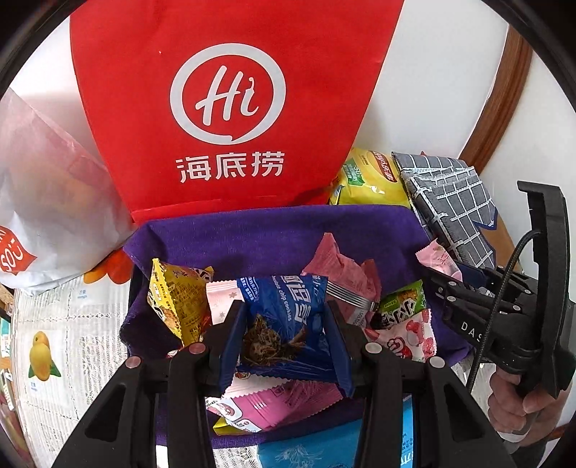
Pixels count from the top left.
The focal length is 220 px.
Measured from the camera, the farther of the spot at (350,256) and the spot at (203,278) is the spot at (350,256).
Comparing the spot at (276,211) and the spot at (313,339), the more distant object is the spot at (276,211).
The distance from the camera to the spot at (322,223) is 9.7 inches.
